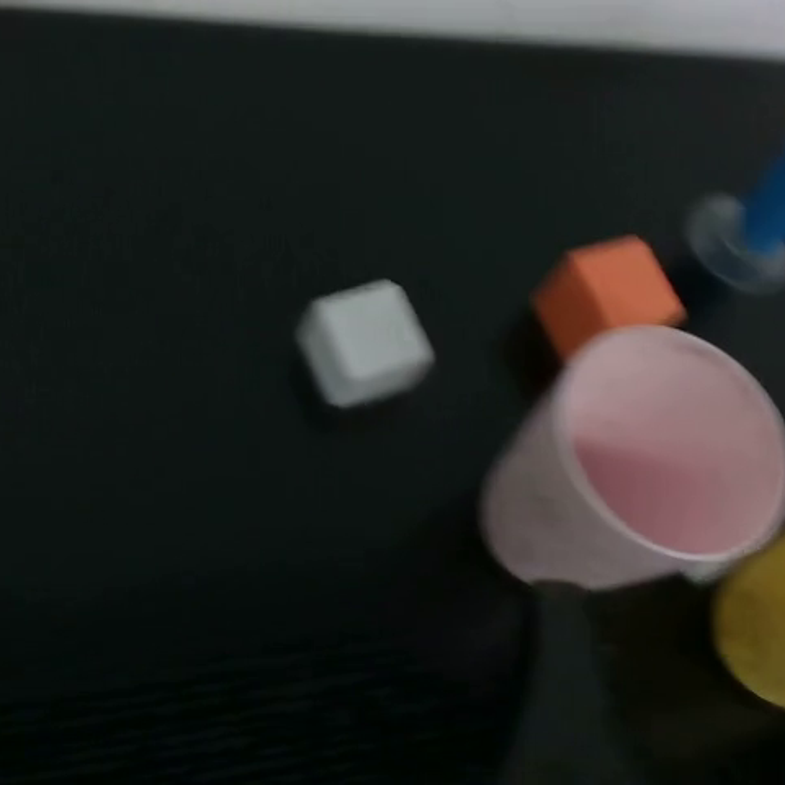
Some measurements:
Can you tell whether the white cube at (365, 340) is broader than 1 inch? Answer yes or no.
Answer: Yes.
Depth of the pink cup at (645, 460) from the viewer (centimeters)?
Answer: 34.8 centimeters.
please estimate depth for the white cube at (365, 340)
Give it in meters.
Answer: 0.371 meters.
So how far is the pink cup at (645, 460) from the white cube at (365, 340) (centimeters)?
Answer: 10.9 centimeters.
